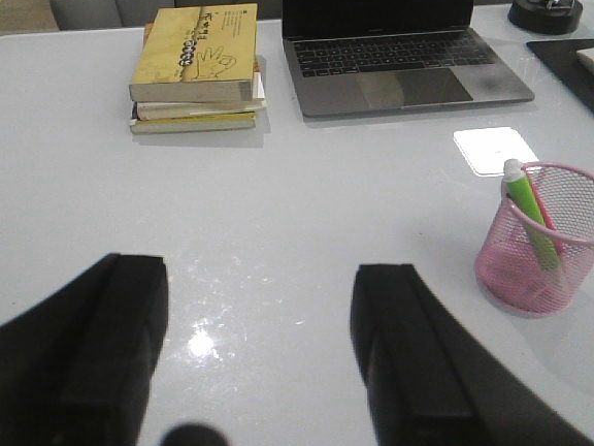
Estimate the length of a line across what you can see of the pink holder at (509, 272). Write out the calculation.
Actual span ≈ 12.5 cm
Edge pixels: (517, 310), (569, 166)
Apparent span = √((569 - 517)² + (310 - 166)²) = 153 px
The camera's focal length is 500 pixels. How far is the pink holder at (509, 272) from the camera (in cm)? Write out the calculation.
Distance from the camera = focal length · actual span / apparent span = 500 · 12.5 / 153 = 40.8 cm
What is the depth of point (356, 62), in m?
0.72
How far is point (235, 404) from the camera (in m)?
0.37
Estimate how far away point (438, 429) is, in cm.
7.1
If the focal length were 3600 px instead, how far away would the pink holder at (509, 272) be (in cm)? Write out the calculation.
Distance from the camera = focal length · actual span / apparent span = 3600 · 12.5 / 153 = 294.1 cm
